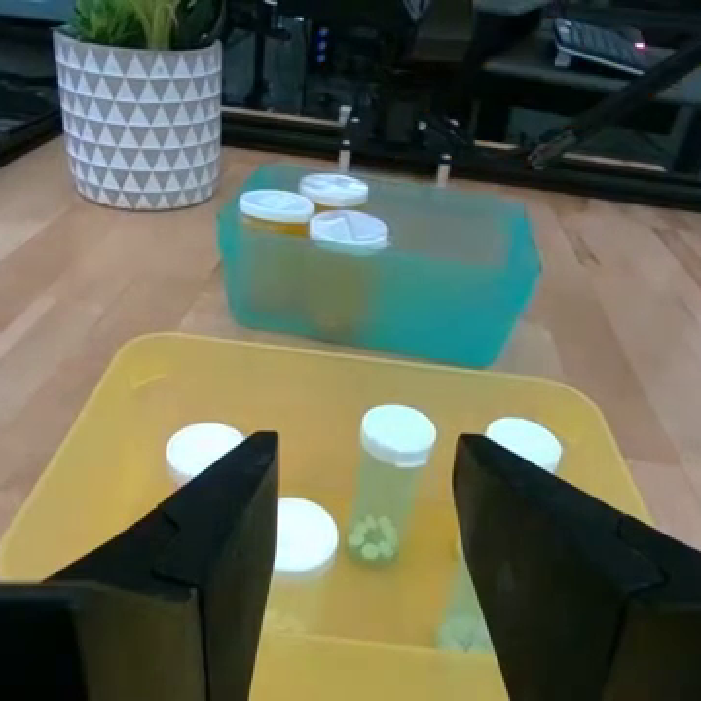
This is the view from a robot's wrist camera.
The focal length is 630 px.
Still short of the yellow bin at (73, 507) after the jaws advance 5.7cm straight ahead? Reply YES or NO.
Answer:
YES
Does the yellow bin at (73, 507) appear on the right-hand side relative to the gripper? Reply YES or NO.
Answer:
NO
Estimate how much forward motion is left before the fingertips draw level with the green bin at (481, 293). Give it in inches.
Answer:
9.8in
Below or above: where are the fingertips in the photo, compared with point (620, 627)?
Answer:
above
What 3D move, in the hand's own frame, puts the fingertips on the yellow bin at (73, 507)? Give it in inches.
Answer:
left: 3.5in; down: 2.4in; forward: 3.2in
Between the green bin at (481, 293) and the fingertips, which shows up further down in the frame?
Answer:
the fingertips
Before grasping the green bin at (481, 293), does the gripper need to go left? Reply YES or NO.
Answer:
NO
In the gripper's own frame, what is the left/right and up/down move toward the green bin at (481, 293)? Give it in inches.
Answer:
right: 3.3in; down: 1.2in
